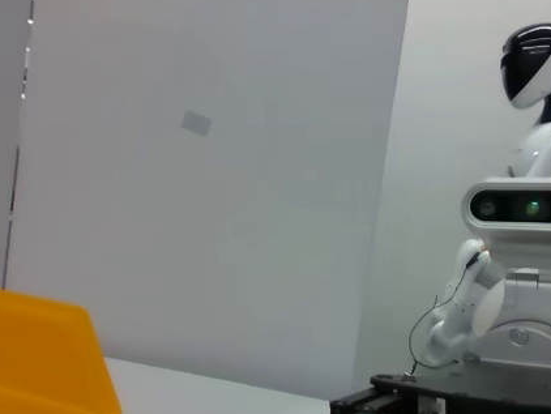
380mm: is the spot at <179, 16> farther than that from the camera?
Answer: Yes
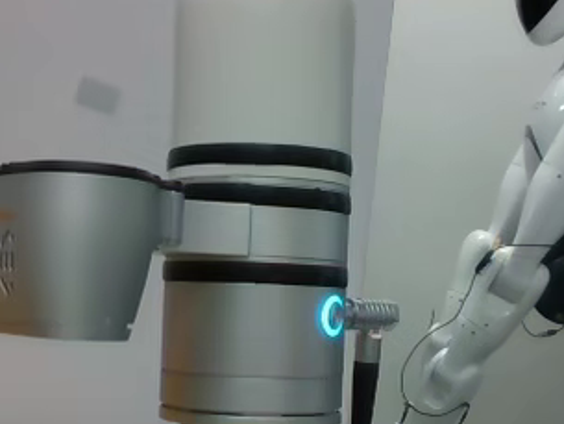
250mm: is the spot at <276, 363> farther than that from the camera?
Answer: Yes
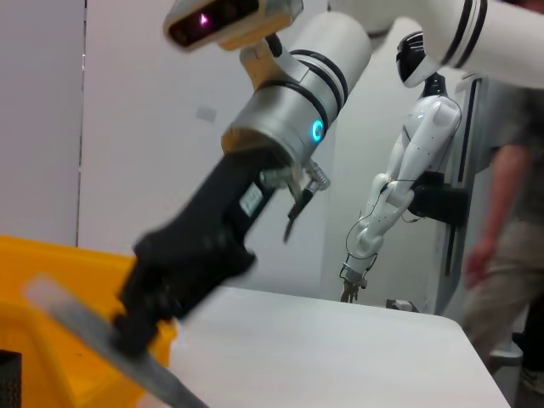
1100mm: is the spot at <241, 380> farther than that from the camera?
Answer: No
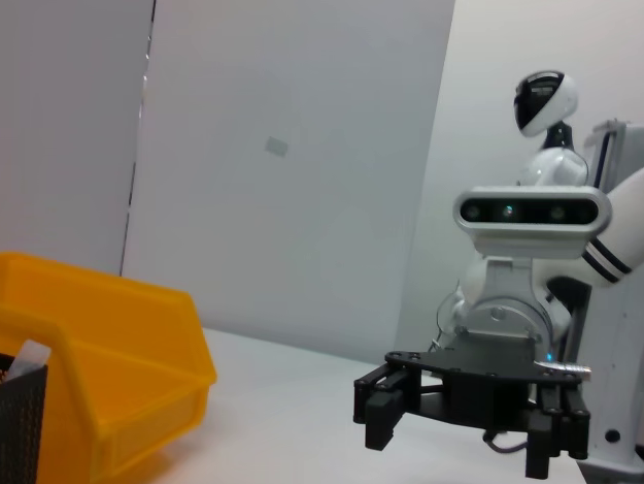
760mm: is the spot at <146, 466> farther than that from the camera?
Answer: No
